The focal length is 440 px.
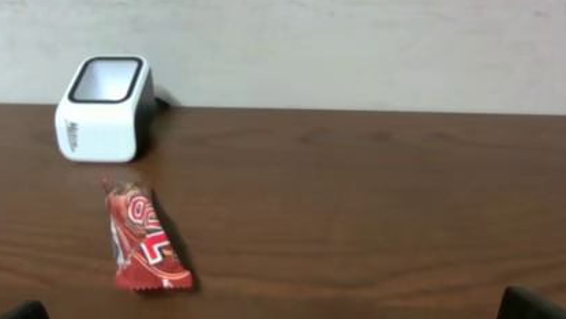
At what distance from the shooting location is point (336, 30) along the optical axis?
550 millimetres

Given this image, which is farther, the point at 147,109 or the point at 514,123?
the point at 514,123

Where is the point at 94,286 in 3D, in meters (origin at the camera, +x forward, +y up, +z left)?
(0.322, -0.095, 0.141)

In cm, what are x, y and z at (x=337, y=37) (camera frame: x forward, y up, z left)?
(55.4, 15.0, -6.7)

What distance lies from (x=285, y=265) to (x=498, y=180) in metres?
0.25

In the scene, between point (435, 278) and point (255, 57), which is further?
point (255, 57)

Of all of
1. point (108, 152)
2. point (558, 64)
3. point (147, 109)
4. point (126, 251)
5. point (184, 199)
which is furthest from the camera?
point (558, 64)

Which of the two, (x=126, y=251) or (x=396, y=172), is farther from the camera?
(x=396, y=172)

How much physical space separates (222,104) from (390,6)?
0.805 ft

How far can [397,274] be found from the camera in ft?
1.11

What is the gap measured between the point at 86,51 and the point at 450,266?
50.8cm

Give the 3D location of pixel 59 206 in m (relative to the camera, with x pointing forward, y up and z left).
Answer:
(0.409, -0.045, 0.212)

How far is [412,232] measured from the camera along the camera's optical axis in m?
0.38

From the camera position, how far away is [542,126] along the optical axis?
1.854ft

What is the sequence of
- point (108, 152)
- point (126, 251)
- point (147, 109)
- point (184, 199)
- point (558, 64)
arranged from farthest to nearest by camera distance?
point (558, 64) → point (147, 109) → point (108, 152) → point (184, 199) → point (126, 251)

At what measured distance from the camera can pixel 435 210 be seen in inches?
16.16

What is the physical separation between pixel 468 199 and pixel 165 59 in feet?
1.32

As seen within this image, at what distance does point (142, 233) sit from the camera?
1.085 feet

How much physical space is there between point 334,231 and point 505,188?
187 mm

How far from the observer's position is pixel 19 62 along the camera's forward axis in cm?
59.1

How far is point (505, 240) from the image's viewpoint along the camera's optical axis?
0.38 metres

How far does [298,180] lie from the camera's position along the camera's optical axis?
1.484 ft

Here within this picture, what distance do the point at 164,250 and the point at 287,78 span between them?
331 millimetres
